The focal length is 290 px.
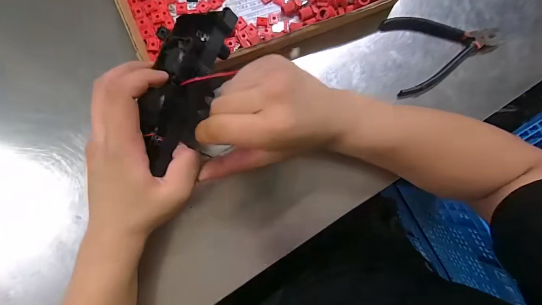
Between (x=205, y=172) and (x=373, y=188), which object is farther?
(x=373, y=188)

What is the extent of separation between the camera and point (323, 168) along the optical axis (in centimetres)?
37.4

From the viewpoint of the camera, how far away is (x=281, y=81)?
0.216m

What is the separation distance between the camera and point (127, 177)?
0.738ft

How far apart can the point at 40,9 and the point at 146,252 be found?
1.287 ft

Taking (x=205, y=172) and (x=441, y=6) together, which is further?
(x=441, y=6)

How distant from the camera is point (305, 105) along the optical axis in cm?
22.2

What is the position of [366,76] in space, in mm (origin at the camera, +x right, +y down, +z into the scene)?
(118, -94, 355)

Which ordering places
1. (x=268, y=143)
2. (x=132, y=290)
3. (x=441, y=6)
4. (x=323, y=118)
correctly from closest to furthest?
1. (x=268, y=143)
2. (x=323, y=118)
3. (x=132, y=290)
4. (x=441, y=6)

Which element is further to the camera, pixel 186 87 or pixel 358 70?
pixel 358 70

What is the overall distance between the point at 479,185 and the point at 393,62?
6.70 inches

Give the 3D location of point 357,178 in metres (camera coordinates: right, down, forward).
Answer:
(0.109, 0.033, 0.358)

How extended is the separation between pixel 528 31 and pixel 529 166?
213mm

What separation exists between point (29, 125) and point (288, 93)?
0.400 m

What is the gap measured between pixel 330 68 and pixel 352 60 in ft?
0.098

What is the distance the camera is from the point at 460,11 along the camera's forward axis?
1.216 ft

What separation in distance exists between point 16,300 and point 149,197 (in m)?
0.218

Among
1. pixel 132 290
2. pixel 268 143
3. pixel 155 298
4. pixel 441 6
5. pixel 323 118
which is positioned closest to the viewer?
pixel 268 143

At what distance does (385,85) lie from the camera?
1.157ft

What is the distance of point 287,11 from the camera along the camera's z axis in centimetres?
33.7

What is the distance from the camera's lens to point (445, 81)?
0.358 meters

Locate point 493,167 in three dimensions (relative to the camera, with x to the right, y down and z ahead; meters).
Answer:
(0.219, 0.015, 0.283)

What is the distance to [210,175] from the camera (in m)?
0.247
